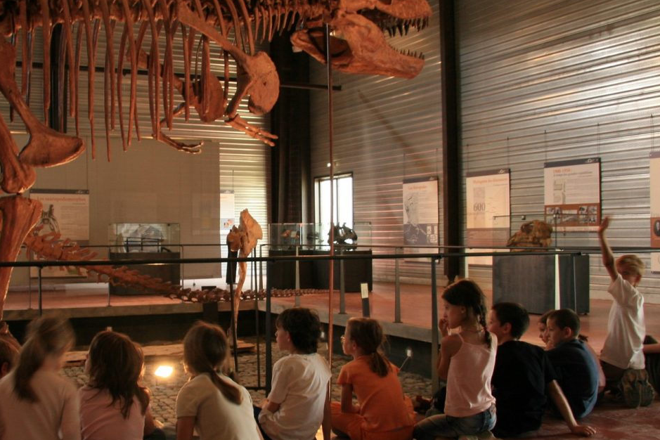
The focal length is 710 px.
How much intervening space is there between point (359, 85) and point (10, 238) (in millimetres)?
13406

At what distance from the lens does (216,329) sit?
3231 millimetres

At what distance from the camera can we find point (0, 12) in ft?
16.5

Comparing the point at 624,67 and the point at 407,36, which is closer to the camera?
the point at 624,67

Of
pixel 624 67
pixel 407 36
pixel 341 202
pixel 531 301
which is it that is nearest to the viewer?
pixel 531 301

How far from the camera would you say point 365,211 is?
57.1 feet

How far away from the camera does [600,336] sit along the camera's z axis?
27.6 feet

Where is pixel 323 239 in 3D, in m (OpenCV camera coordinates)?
(-0.15, 0.42, 15.63)

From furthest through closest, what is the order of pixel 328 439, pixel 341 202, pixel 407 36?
pixel 341 202 > pixel 407 36 > pixel 328 439

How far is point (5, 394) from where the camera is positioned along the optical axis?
9.79 ft

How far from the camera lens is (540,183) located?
12802 mm

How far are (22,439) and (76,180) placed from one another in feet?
40.5

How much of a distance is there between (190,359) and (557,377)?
2.73 meters

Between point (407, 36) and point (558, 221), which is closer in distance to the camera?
point (558, 221)

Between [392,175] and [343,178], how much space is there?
7.71ft

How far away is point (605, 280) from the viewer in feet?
39.2

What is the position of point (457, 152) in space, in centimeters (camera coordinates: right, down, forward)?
(250, -135, 1450)

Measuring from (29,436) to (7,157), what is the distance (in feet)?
8.80

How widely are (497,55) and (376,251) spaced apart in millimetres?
5256

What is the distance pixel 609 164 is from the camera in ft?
38.3

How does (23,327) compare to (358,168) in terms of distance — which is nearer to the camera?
(23,327)

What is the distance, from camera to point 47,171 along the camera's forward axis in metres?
14.5

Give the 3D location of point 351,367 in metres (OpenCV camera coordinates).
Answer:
(0.12, 0.87, 4.20)
